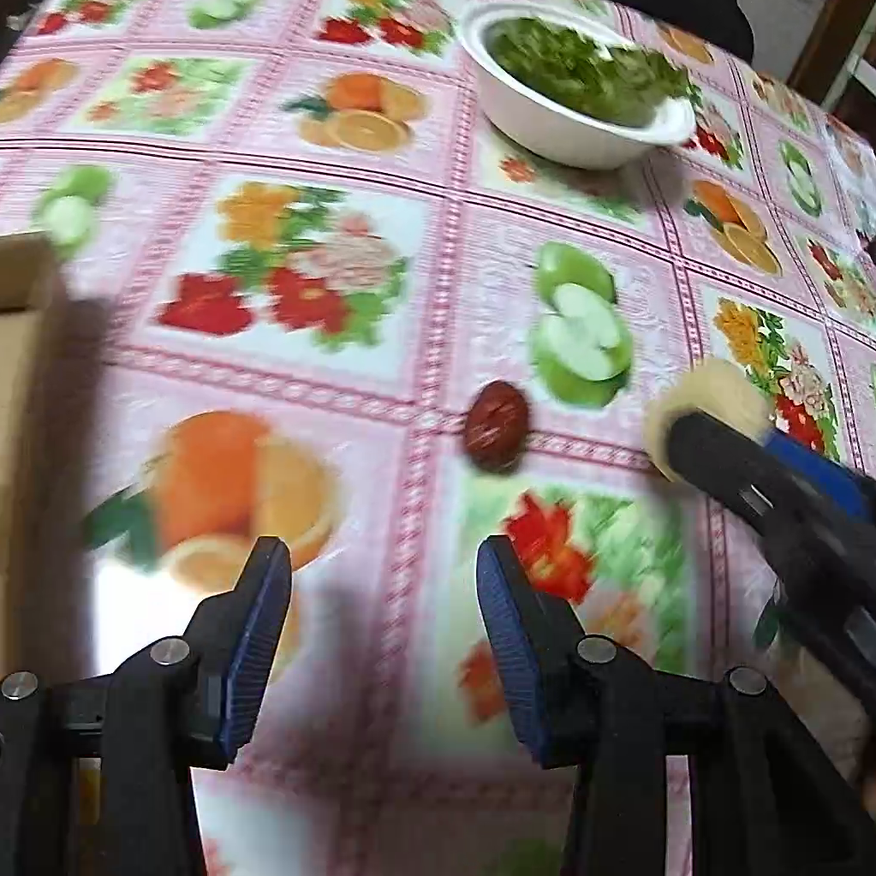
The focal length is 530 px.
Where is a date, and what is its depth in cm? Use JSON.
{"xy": [496, 423], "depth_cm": 16.8}
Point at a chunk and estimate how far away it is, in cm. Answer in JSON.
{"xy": [707, 386], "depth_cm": 13.3}
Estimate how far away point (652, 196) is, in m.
0.269
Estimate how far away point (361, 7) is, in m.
0.299
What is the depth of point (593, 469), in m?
0.183
